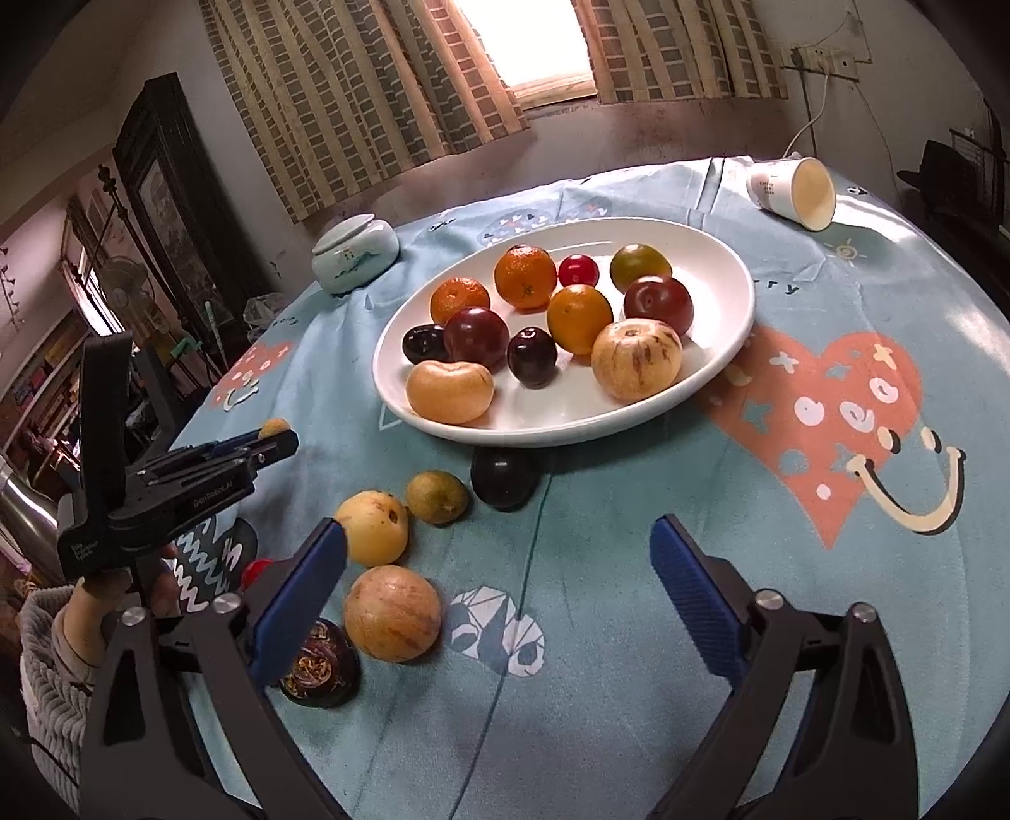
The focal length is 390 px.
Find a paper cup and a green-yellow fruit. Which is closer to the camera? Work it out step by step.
Paper cup: at (794, 189), depth ≈ 22.7 cm
Green-yellow fruit: at (436, 496), depth ≈ 17.3 cm
Depths: 17.3 < 22.7
Closer to the camera: green-yellow fruit
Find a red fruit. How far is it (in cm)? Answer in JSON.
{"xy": [576, 269], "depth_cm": 26.1}
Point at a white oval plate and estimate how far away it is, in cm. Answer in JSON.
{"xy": [573, 408], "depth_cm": 20.0}
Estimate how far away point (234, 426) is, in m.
0.348
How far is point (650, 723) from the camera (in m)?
0.092
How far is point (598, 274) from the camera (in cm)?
26.5
